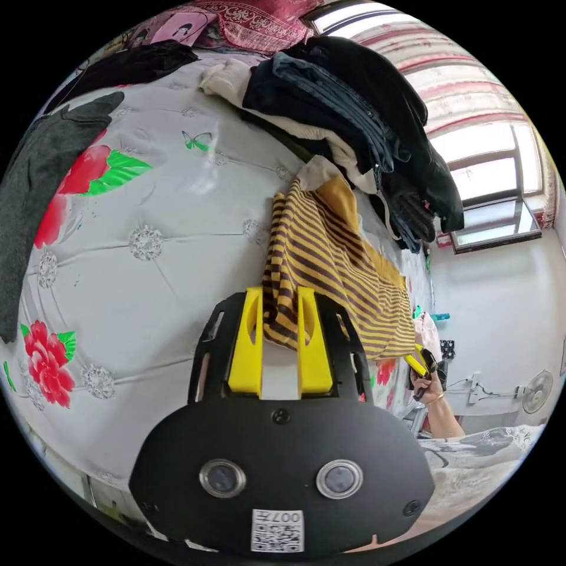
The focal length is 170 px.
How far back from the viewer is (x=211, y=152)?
17.5cm

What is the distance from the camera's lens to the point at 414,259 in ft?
3.500

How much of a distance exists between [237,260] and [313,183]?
22.2 centimetres

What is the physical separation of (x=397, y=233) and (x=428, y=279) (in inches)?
69.00

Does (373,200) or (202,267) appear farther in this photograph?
(373,200)

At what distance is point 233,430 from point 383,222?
76.9 centimetres

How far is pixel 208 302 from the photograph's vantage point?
16.1 cm

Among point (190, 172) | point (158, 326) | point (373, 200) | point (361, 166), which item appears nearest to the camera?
point (158, 326)

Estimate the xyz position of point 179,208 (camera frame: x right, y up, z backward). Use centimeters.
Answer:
(-11.7, 8.7, -14.8)

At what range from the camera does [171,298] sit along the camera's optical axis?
138 mm

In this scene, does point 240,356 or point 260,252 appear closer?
point 240,356

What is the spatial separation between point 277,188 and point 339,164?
0.703 feet

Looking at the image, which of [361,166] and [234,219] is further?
[361,166]

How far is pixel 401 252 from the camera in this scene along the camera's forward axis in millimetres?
737

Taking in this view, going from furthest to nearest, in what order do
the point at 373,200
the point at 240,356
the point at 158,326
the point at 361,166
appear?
the point at 373,200, the point at 361,166, the point at 158,326, the point at 240,356

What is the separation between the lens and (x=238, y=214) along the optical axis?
0.640 feet

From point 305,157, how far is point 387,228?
0.497 m

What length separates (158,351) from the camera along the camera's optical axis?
0.400 feet

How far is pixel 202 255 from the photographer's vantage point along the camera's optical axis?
162mm

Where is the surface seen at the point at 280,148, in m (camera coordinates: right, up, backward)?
(-0.011, 0.282, -0.267)

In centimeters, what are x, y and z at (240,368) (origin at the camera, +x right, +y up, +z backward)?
(-2.0, -3.6, -6.7)

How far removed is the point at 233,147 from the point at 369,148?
316 millimetres

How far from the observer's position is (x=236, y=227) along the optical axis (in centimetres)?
19.1
